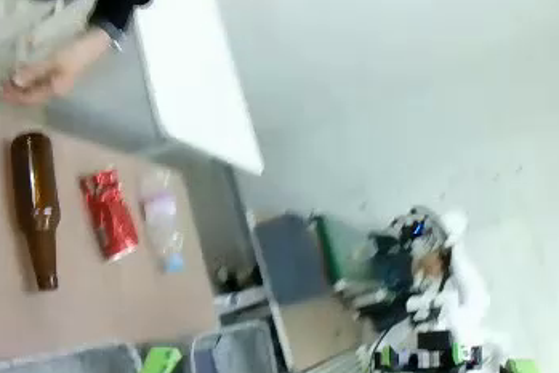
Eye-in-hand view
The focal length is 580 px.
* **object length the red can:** 0.123 m
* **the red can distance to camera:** 0.791 m
